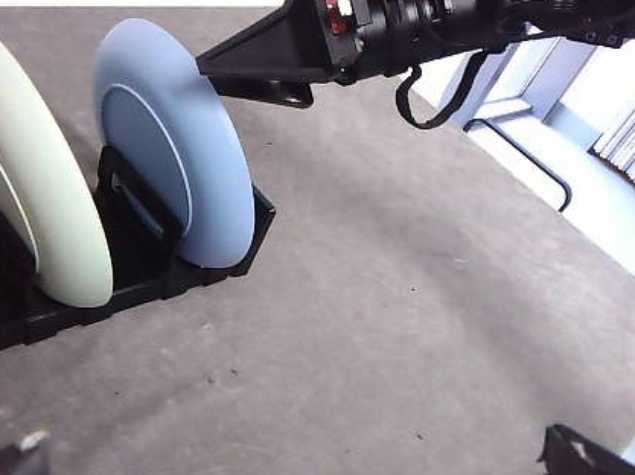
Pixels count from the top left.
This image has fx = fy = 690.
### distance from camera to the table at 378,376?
606 mm

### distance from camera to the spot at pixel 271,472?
483 mm

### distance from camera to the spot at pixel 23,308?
475 mm

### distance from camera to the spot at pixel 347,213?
782 mm

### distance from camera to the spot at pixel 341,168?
851 mm

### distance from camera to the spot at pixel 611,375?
759 mm

